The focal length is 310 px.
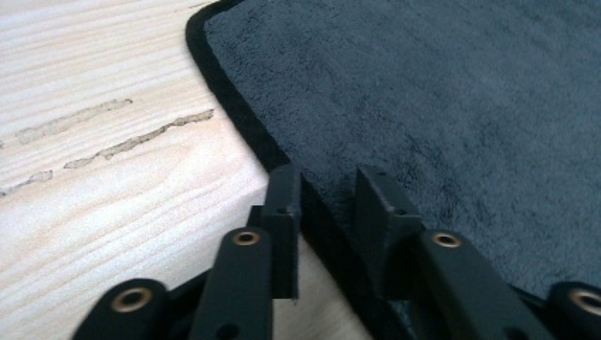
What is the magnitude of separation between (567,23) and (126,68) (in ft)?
0.821

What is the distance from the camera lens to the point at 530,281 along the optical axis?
0.090m

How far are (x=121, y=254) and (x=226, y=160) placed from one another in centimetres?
4.9

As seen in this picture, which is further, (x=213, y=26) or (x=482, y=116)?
(x=213, y=26)

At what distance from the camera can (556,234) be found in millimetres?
116

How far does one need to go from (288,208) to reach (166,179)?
2.62 inches

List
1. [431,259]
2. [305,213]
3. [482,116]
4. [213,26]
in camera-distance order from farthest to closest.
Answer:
1. [213,26]
2. [482,116]
3. [305,213]
4. [431,259]

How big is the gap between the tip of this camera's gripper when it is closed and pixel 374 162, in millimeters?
25

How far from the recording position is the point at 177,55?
0.155 m

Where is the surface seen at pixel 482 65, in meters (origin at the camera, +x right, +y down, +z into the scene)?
(0.096, -0.055, 0.162)

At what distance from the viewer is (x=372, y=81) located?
0.153 meters

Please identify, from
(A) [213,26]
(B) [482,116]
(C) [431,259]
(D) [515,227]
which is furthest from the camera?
(A) [213,26]

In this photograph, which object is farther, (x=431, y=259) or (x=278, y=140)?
(x=278, y=140)

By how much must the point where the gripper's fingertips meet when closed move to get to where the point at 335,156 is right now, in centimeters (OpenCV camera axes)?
(0.5, -1.3, 1.5)

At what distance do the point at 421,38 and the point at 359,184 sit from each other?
0.121 m

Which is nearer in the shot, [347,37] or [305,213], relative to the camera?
[305,213]

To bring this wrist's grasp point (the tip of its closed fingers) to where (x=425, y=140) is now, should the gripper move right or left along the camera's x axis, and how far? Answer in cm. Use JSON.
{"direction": "right", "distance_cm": 4.6}

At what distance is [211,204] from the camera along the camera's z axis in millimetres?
115

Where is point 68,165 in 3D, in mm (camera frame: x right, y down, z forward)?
(-91, -2, 120)

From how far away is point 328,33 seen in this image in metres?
0.170

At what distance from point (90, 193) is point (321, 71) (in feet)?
0.373

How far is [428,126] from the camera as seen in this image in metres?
0.139

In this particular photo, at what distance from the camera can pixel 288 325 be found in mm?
96

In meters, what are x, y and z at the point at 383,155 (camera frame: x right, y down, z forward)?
(0.035, -0.006, 0.130)

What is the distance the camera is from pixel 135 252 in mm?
104

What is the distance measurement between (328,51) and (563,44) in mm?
135

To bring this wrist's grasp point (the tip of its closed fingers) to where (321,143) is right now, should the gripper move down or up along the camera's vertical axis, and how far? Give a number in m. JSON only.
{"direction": "up", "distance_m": 0.019}
